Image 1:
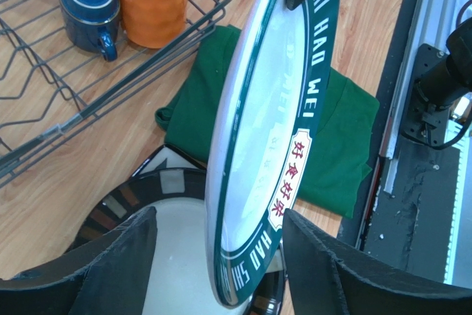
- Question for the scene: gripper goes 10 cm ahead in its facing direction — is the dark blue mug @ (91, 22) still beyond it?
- yes
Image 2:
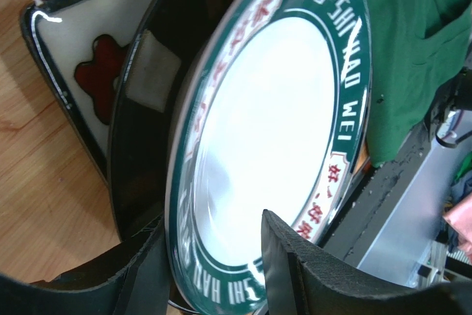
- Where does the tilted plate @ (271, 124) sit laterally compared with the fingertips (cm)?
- 2.9 cm to the right
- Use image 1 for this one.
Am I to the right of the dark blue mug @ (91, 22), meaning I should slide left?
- yes
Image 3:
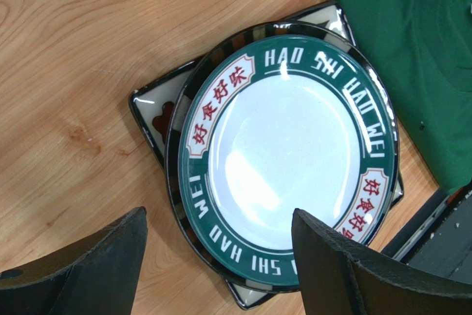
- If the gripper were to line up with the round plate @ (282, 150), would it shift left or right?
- right
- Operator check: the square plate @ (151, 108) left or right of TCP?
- left
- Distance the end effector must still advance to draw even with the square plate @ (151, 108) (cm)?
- approximately 11.0 cm
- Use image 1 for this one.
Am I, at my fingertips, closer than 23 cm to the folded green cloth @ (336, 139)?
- no
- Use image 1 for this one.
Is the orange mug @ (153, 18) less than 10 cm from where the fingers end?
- no
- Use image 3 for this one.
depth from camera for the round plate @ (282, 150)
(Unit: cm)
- approximately 26.8 cm
